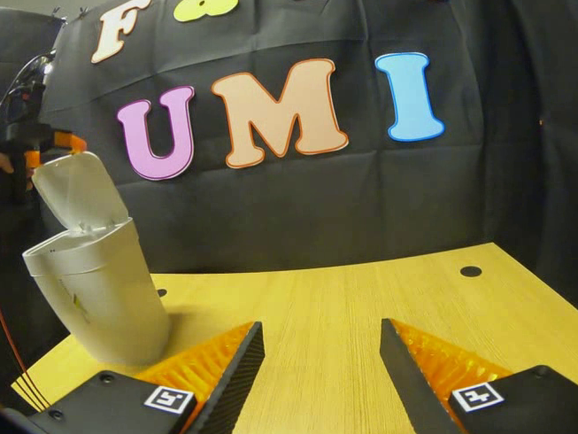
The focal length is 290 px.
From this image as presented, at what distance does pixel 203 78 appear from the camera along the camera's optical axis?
0.762 meters

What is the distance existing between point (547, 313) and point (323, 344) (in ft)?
1.509

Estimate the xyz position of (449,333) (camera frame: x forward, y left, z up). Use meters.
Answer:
(0.430, -0.286, -0.240)

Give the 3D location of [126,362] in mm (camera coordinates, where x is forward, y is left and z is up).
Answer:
(423, 323, -310)

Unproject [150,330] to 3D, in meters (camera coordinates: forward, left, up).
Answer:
(0.467, 0.270, -0.240)

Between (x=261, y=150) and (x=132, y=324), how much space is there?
23.64 inches

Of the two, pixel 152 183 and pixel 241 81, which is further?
pixel 152 183

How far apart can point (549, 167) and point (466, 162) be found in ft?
1.096

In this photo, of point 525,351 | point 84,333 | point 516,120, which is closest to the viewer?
point 525,351

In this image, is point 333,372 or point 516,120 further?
point 516,120

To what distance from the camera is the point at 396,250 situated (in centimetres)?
81.6

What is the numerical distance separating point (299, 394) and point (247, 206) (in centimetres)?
60.6

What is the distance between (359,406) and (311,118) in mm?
753

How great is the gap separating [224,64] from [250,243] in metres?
0.623

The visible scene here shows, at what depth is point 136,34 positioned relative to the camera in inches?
29.09

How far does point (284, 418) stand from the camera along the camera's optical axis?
316 mm

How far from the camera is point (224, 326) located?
591 millimetres

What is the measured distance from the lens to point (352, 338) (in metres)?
0.488

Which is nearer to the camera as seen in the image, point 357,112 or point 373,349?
point 373,349

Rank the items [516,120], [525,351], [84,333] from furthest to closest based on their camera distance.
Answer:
[516,120] > [84,333] > [525,351]

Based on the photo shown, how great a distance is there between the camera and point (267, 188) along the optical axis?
82.5 cm

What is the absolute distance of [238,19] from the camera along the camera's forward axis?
70.3 cm

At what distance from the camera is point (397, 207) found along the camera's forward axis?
30.83 inches
